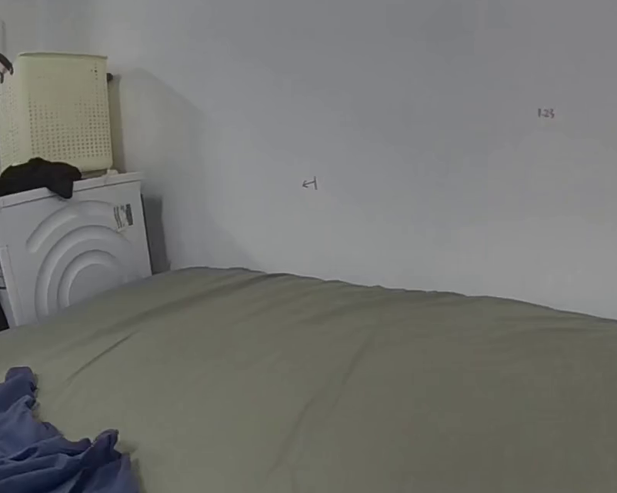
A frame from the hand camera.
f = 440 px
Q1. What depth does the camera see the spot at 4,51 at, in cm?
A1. 169.2

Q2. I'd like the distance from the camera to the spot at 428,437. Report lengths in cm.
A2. 44.9

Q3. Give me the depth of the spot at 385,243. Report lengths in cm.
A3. 121.5

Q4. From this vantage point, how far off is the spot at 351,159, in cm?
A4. 122.6

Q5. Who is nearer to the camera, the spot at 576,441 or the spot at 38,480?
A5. spot at 38,480

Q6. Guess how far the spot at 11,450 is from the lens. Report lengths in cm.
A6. 42.7

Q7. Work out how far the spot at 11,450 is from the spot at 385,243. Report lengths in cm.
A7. 101.9

